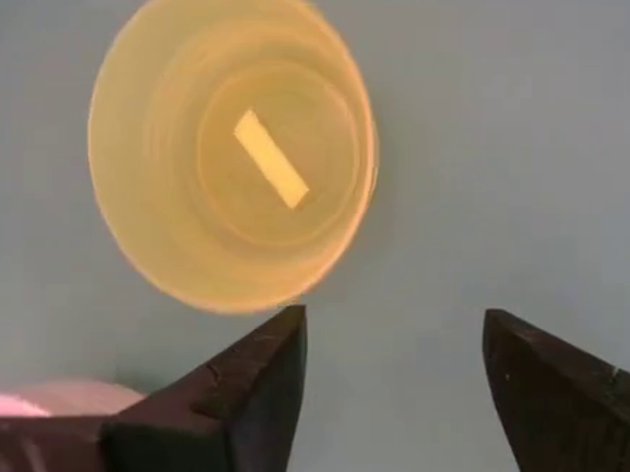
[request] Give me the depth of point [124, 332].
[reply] That's 27.0 cm.
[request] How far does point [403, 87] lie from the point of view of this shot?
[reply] It's 19.2 cm away.
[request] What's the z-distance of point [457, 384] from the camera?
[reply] About 19.5 cm from the camera.
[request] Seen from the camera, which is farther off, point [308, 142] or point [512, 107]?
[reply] Looks like point [308, 142].
